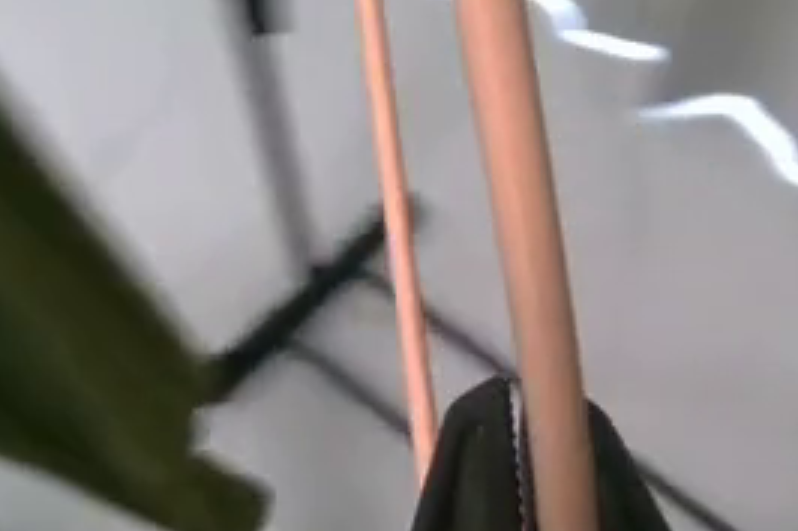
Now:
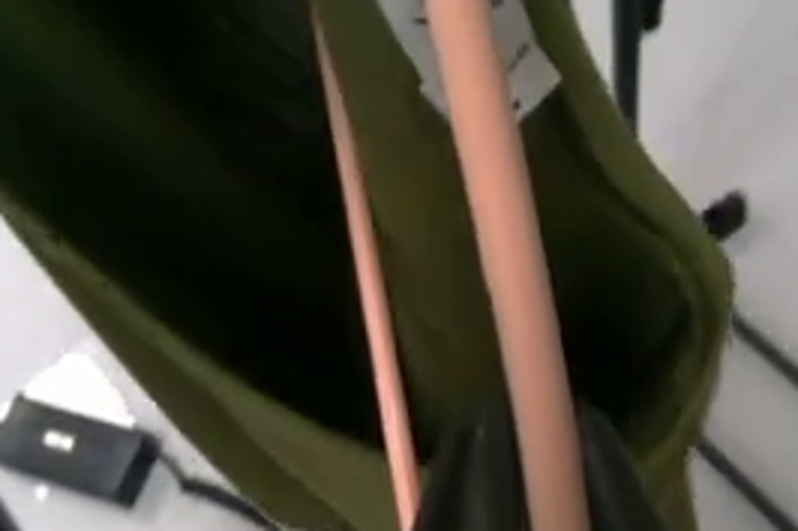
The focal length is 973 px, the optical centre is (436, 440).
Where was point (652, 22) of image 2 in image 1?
[271, 28]
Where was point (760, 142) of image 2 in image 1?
[423, 148]
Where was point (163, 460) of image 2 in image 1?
out of view
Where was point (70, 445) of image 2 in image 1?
out of view
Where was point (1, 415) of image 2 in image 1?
out of view
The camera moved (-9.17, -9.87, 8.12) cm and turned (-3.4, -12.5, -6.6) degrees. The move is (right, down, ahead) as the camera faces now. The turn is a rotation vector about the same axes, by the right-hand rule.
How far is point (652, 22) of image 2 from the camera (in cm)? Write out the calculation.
Match in image 1: (271, 28)
Lens distortion: small
With the camera's turn undone = (271, 28) rotated by (3.4, 12.5, 6.6) degrees = (536, -43)
Disparity in x = 536 - 652 = -116 px
Pixels from centre = 536 - 436 = 100 px
Depth = (focal length × move right - pixels from centre × move ahead) / disparity = (973 × (-9.17) - 100 × 8.12) / (-116) = (-8922.41 - 812) / (-116) = -9734.41 / (-116) = 83.9 cm
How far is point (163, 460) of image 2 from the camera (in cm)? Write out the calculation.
Match in image 1: out of view, so can't triangulate
Depth by eye ≈ 125.0 cm
